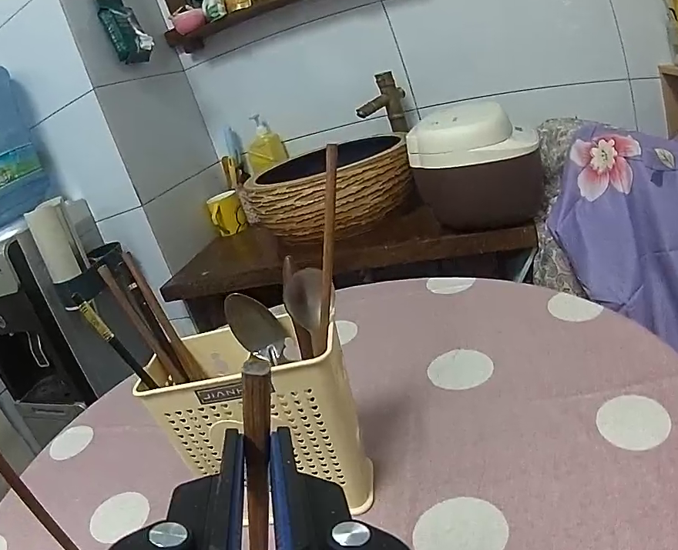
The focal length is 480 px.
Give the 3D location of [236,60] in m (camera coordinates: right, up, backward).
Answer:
(-0.261, 0.607, -1.209)

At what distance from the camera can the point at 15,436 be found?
101.8 cm

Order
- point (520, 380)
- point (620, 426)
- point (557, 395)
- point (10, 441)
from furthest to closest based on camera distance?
1. point (10, 441)
2. point (520, 380)
3. point (557, 395)
4. point (620, 426)

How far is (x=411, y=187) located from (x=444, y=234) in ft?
0.557

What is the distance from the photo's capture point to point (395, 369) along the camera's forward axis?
0.512 meters

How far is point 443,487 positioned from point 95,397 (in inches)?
36.12

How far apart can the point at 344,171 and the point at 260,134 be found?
1.585 ft

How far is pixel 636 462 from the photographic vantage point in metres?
0.302

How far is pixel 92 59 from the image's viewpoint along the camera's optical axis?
2.932 feet

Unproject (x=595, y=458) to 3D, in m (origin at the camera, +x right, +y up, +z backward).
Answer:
(0.214, -0.138, -0.323)

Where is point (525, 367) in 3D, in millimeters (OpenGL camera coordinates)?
(194, -89, -452)

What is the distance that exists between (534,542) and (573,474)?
0.070m

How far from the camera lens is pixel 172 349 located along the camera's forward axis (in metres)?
0.348

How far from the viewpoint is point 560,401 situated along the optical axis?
39.3 centimetres

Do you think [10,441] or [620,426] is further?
[10,441]

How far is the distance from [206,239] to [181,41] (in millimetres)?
573

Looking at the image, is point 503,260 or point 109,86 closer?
point 503,260

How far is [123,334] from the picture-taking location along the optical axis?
3.613ft

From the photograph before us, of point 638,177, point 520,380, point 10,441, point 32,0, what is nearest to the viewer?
point 520,380

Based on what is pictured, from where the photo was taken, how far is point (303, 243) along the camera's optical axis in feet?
3.204

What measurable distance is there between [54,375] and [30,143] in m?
0.576

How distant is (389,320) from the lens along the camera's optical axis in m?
0.612

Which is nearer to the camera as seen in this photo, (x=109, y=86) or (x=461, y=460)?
(x=461, y=460)
